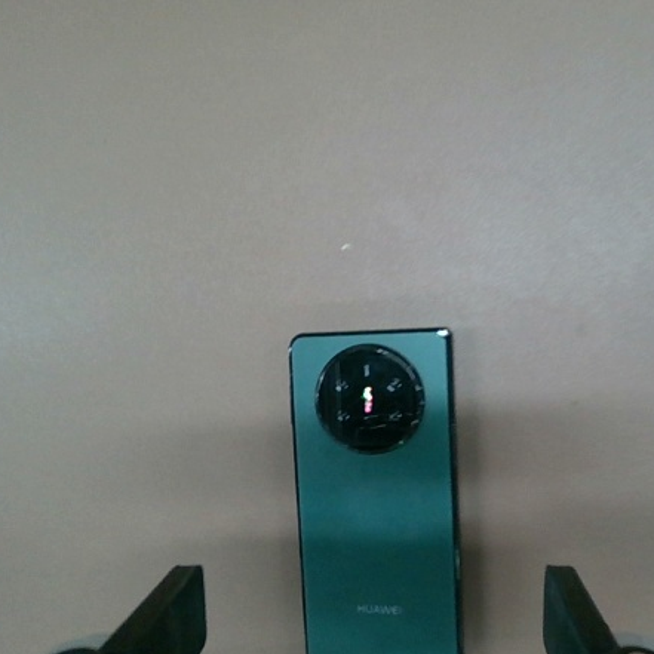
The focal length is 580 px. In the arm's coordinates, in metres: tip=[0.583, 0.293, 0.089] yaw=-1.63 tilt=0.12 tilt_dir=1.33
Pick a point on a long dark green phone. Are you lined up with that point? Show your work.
Long dark green phone: at (375, 503)
Spot straight below the gripper: (409, 494)
Gap right in the image: about -0.015 m
Gap up in the image: about -0.005 m
Image right, in the arm's axes = (cos(yaw), sin(yaw)) = (cos(-1.63), sin(-1.63)) = (-0.059, -0.998)
Image up, in the arm's axes = (-sin(yaw), cos(yaw)) = (0.998, -0.059)
Move = gap right * image right + gap up * image up = -0.015 * (-0.059, -0.998) + (-0.005) * (0.998, -0.059) = (-0.004, 0.015) m
Target = tip + move = (0.583, 0.293) + (-0.004, 0.015) = (0.579, 0.308) m
Length of the move = sqrt((-0.004)^2 + 0.015^2) = 0.016 m
Lined up (within 0.02 m)? 0.016 < 0.02, so yes
